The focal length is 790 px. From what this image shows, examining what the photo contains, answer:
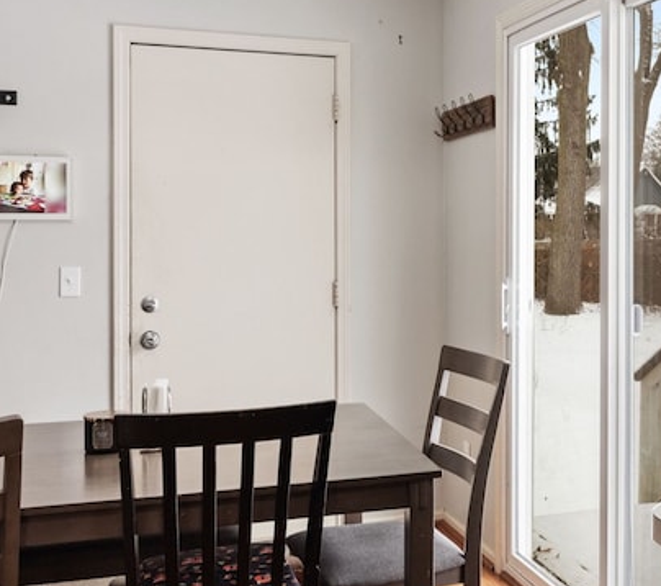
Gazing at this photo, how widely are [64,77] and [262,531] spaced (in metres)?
1.99

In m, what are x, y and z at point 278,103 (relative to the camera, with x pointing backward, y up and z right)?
(-3.33, 0.81, -0.22)

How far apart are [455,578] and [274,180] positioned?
182cm

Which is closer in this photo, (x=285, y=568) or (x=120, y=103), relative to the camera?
(x=285, y=568)

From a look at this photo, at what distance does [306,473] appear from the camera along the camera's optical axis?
1805 millimetres

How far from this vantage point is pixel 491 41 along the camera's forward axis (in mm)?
3115

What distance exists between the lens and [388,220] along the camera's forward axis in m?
3.53

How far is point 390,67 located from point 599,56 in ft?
3.87

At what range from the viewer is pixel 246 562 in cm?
161

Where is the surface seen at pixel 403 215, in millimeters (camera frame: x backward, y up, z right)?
(-3552, 353, 329)

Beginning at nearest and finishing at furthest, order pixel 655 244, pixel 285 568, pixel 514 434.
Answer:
pixel 285 568 < pixel 655 244 < pixel 514 434

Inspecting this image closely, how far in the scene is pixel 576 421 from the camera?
9.02ft

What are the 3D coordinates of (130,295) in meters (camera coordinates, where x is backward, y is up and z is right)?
(-3.20, -0.01, -0.81)

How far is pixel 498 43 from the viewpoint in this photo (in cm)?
303

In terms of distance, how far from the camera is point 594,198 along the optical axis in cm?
258

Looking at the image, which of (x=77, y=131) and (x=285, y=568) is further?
(x=77, y=131)

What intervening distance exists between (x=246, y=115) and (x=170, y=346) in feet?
3.31

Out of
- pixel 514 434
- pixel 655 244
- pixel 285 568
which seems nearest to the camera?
pixel 285 568

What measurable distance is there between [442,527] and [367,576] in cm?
170

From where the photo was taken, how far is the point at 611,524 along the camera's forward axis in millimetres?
2482

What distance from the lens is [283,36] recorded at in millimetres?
3321

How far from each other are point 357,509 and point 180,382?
1.61 metres

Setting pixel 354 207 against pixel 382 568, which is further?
pixel 354 207
